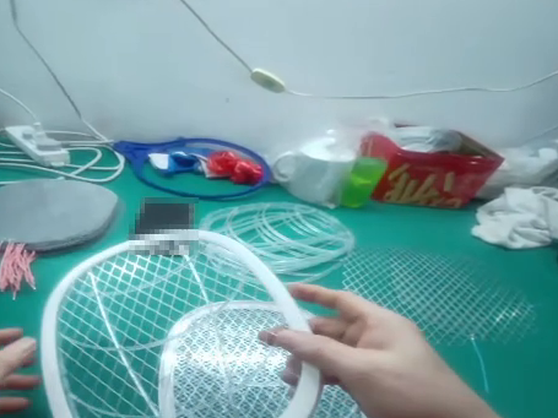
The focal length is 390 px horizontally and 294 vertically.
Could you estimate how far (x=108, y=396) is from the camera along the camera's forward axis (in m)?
0.206

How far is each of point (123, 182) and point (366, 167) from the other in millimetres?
395

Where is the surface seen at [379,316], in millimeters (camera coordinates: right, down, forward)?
(55, 80, 217)

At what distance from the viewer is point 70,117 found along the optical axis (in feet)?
2.325

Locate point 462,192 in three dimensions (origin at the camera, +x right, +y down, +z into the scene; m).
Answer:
(0.320, -0.033, 0.778)

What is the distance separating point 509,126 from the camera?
0.779m

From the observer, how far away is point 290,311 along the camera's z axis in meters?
0.243

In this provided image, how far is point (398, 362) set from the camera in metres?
0.184

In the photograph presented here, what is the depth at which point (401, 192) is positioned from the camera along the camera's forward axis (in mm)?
738

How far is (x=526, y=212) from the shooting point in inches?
28.62

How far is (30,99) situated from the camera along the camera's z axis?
690 millimetres

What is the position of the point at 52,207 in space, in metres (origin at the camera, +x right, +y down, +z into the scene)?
(-0.300, -0.005, 0.478)

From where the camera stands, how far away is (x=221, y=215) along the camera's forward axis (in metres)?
0.553
